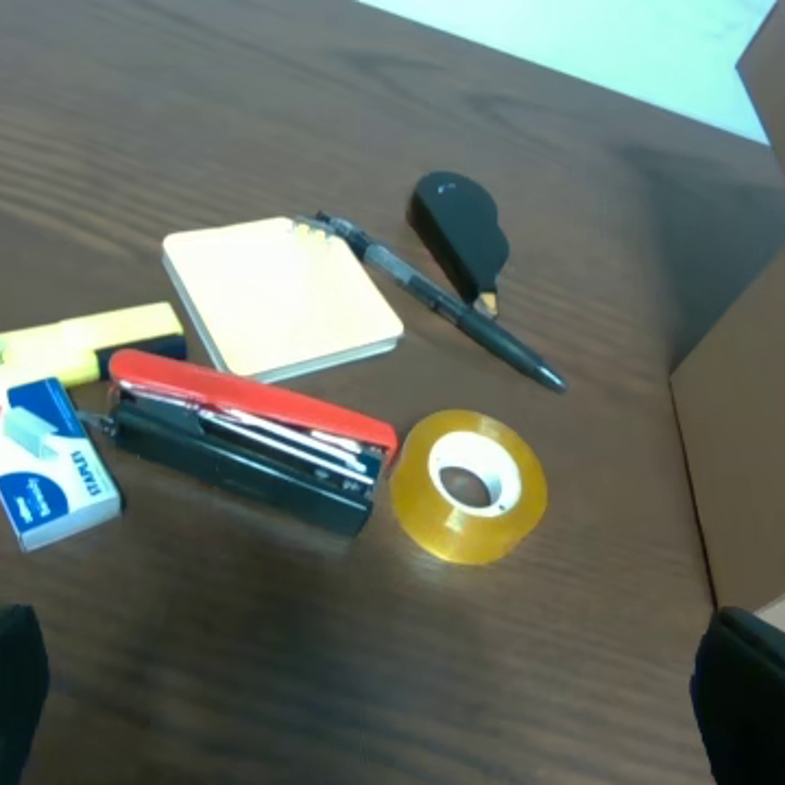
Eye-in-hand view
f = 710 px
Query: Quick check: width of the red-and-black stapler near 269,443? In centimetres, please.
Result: 3.8cm
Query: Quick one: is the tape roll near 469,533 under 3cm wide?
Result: No
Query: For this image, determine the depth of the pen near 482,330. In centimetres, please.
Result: 32.4cm
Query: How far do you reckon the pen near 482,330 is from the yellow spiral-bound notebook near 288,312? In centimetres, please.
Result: 9.1cm
